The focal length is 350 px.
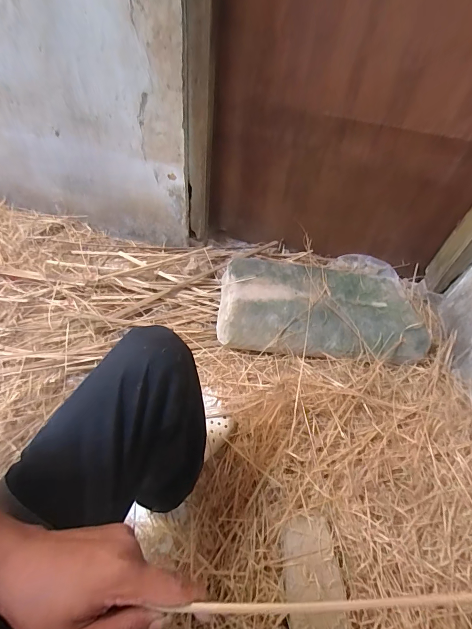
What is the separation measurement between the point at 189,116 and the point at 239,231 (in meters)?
0.47

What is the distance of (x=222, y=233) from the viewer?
1.36 meters

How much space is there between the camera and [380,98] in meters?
0.92

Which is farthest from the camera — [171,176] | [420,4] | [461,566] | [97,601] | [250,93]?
[171,176]

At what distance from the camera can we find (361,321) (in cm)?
100.5

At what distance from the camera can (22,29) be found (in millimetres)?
893

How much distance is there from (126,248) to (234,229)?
40.4cm

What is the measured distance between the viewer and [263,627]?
25.06 inches

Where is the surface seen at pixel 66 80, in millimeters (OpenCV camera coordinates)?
(-465, -640, 961)

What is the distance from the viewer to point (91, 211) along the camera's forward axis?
1.26 m

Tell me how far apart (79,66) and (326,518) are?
1259mm

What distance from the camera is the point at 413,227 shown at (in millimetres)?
1160

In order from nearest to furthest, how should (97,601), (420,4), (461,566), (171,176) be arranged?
(97,601), (461,566), (420,4), (171,176)

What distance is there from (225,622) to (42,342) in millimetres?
808

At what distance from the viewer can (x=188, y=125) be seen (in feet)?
3.13

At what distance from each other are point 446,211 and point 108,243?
113.6cm

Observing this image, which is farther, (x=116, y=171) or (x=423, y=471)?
(x=116, y=171)

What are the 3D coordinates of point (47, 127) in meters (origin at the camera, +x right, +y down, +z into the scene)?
(-0.575, -0.571, 1.072)

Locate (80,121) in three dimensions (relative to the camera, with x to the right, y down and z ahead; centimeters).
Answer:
(-46.0, -56.9, 103.6)

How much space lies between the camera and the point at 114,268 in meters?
1.22

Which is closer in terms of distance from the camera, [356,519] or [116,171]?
[356,519]

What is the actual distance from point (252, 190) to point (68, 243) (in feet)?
2.23

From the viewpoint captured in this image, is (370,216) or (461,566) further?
(370,216)
